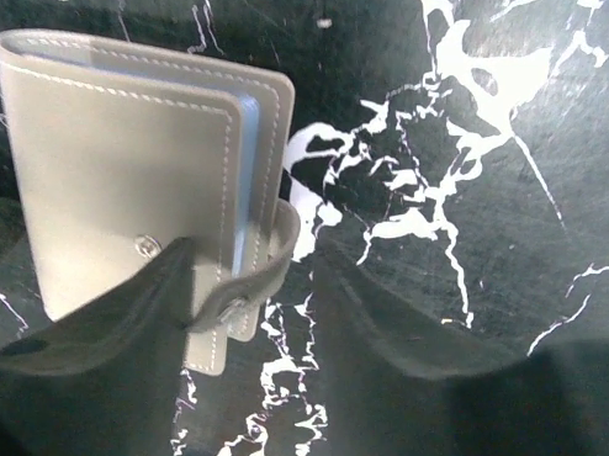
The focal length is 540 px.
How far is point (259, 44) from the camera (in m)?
0.141
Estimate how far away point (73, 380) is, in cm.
5.3
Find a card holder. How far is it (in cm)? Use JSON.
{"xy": [149, 127], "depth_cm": 13.1}
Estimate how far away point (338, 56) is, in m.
0.138
